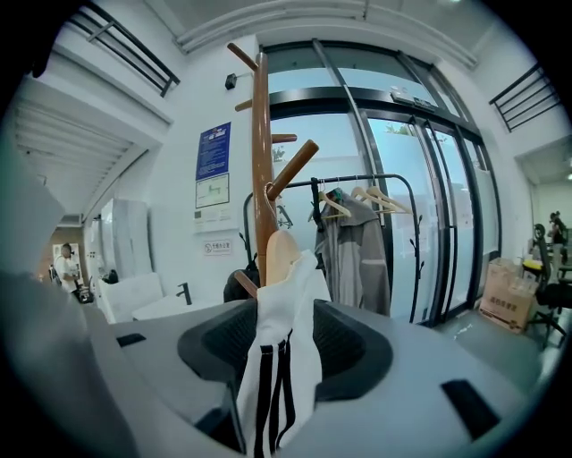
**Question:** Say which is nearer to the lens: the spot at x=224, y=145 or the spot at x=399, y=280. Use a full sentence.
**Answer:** Weighing the spot at x=224, y=145 against the spot at x=399, y=280 for camera distance, the nearer is the spot at x=224, y=145.

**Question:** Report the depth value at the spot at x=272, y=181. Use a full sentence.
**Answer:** The spot at x=272, y=181 has a depth from the camera of 0.182m.

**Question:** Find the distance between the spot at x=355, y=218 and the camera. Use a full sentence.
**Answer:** Seen from the camera, the spot at x=355, y=218 lies at a depth of 0.573m.

